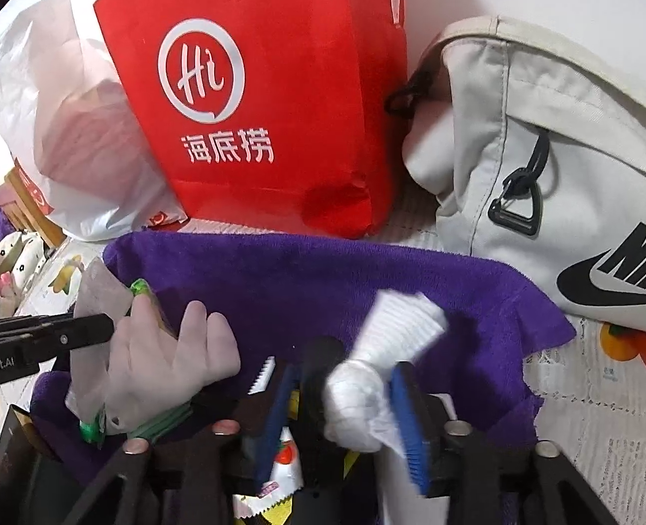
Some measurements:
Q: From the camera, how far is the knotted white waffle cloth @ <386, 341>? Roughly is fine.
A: 12 centimetres
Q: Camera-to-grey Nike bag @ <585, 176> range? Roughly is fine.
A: 12 centimetres
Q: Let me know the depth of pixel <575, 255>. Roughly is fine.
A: 14 centimetres
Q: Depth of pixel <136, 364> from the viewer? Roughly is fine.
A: 15 centimetres
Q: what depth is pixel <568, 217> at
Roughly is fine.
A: 13 centimetres
